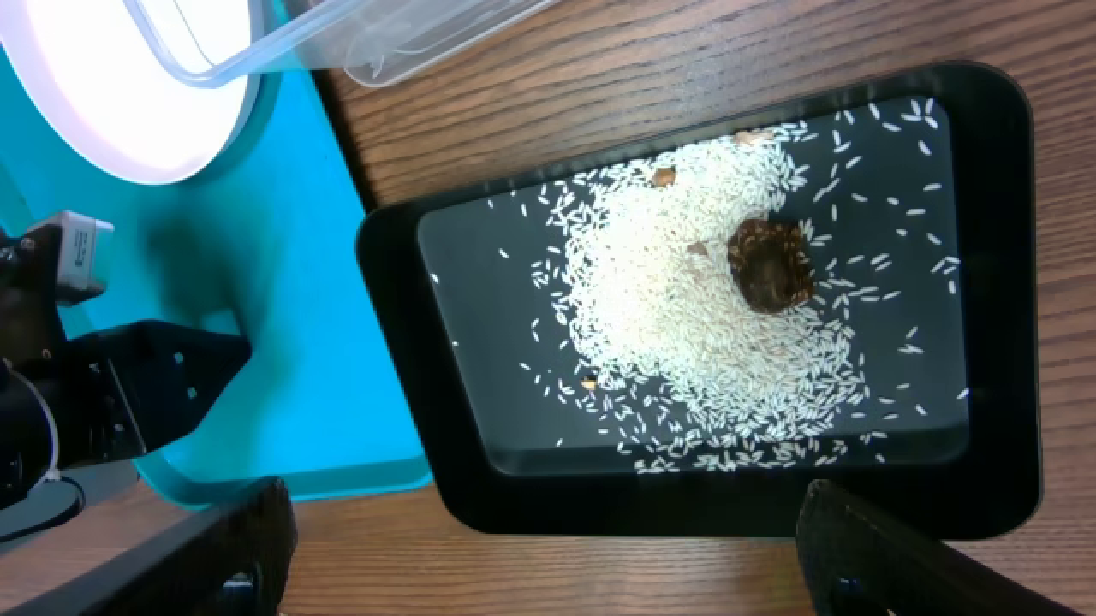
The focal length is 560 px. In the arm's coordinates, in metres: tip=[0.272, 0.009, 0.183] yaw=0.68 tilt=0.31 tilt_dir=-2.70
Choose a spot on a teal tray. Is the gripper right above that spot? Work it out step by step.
Teal tray: pixel (233, 245)
Going straight down, the gripper lands at: (665, 249)
Offset right in the picture ~ -0.269 m
Offset up in the picture ~ -0.023 m
Picture right, in the arm's axes = (cos(yaw), sin(yaw)) = (cos(0.68), sin(0.68)) = (0.778, 0.629)
Picture up, in the arm's axes = (-sin(yaw), cos(yaw)) = (-0.629, 0.778)
Move = offset right * picture right + offset up * picture up = -0.269 * (0.778, 0.629) + (-0.023) * (-0.629, 0.778) = (-0.195, -0.187) m
Target = tip + move = (0.272, 0.009) + (-0.195, -0.187) = (0.077, -0.178) m
Distance to move = sqrt((-0.195)**2 + (-0.187)**2) = 0.270 m
Lined up (within 0.02 m)? 0.270 >= 0.02, so no
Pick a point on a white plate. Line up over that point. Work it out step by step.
White plate: pixel (146, 125)
Going straight down, the gripper lands at: (665, 249)
Offset right in the picture ~ -0.316 m
Offset up in the picture ~ 0.050 m
Picture right, in the arm's axes = (cos(yaw), sin(yaw)) = (cos(0.68), sin(0.68)) = (0.778, 0.629)
Picture up, in the arm's axes = (-sin(yaw), cos(yaw)) = (-0.629, 0.778)
Move = offset right * picture right + offset up * picture up = -0.316 * (0.778, 0.629) + 0.050 * (-0.629, 0.778) = (-0.277, -0.160) m
Target = tip + move = (0.272, 0.009) + (-0.277, -0.160) = (-0.005, -0.151) m
Distance to move = sqrt((-0.277)**2 + (-0.160)**2) = 0.320 m
Lined up to begin with (within 0.02 m)? 0.320 >= 0.02, so no
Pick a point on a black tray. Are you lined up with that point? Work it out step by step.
Black tray: pixel (956, 479)
Going straight down, the gripper lands at: (665, 249)
Offset right in the picture ~ 0.138 m
Offset up in the picture ~ -0.092 m
Picture right, in the arm's axes = (cos(yaw), sin(yaw)) = (cos(0.68), sin(0.68)) = (0.778, 0.629)
Picture up, in the arm's axes = (-sin(yaw), cos(yaw)) = (-0.629, 0.778)
Move = offset right * picture right + offset up * picture up = 0.138 * (0.778, 0.629) + (-0.092) * (-0.629, 0.778) = (0.165, 0.015) m
Target = tip + move = (0.272, 0.009) + (0.165, 0.015) = (0.437, 0.024) m
Distance to move = sqrt(0.165**2 + 0.015**2) = 0.166 m
Lined up (within 0.02 m)? 0.166 >= 0.02, so no
